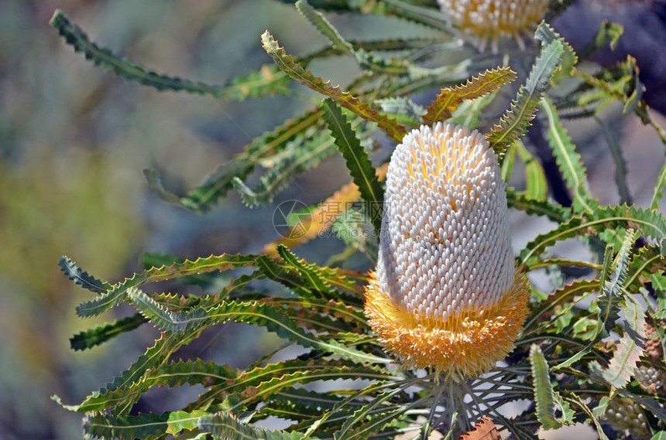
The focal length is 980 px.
1. What is the Euclidean distance between the white flower cone near (447, 257) and the orange fringe of florets near (452, 334)?
3.5 cm
2. If you measured from the camera, would the spot at (427, 79) or the orange fringe of florets near (452, 334) be closer?
the orange fringe of florets near (452, 334)
3. Say which is more distant from the camera: the spot at (356, 314) or the spot at (272, 80).
the spot at (272, 80)
